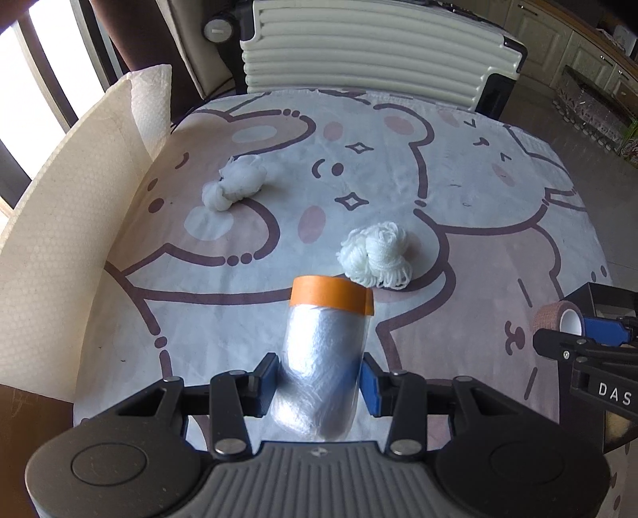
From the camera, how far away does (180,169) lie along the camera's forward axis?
364 mm

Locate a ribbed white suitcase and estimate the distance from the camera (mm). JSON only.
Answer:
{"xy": [371, 48], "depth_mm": 347}

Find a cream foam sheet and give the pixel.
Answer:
[59, 239]

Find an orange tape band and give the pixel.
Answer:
(325, 358)

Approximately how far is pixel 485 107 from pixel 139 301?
62.8 cm

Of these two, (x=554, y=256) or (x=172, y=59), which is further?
(x=172, y=59)

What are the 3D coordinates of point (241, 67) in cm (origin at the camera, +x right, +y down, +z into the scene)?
(-14.0, -41.2, 41.9)

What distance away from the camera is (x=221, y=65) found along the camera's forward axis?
405mm

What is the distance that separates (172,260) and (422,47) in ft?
1.578

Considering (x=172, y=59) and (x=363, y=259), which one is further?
(x=172, y=59)

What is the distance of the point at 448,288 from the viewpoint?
28.2 centimetres

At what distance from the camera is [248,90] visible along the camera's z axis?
43.5 cm

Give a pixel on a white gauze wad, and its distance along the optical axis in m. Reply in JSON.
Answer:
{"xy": [235, 183], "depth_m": 0.297}

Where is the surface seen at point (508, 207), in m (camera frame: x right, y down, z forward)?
(0.257, -0.113, 0.332)

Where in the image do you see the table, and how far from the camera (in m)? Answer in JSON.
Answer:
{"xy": [458, 191], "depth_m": 0.338}

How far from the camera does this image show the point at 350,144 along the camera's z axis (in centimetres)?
37.0

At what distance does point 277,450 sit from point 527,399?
291 millimetres

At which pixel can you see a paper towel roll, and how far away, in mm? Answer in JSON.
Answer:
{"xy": [149, 108], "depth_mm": 324}

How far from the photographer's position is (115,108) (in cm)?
25.8

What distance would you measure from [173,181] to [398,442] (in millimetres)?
409

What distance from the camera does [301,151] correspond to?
0.364 meters

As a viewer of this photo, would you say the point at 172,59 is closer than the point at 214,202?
No

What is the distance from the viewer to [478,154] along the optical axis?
14.75 inches
